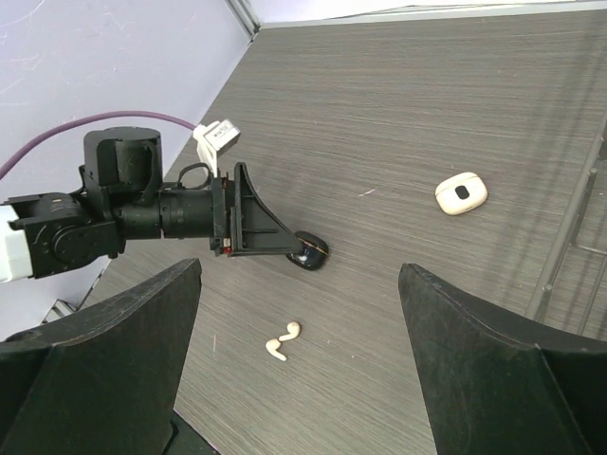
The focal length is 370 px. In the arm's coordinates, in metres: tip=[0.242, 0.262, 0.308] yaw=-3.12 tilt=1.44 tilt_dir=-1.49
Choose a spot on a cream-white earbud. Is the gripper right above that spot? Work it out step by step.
Cream-white earbud: pixel (294, 327)
Going straight down, the gripper lands at: (431, 380)
Offset right in the picture: about -0.149 m
Offset up in the picture: about 0.070 m
Picture right, in the arm's axes = (cos(yaw), sin(yaw)) = (cos(-3.12), sin(-3.12)) = (-1.000, -0.022)
Picture up, in the arm's axes = (-sin(yaw), cos(yaw)) = (0.022, -1.000)
Move = offset right * picture right + offset up * picture up = -0.149 * (-1.000, -0.022) + 0.070 * (0.022, -1.000) = (0.151, -0.067) m
New position = tip + move = (0.242, 0.262) + (0.151, -0.067) = (0.393, 0.195) m
Length of the move = sqrt(0.151^2 + (-0.067)^2) = 0.165 m
Lined up (within 0.02 m)? 0.165 >= 0.02, so no
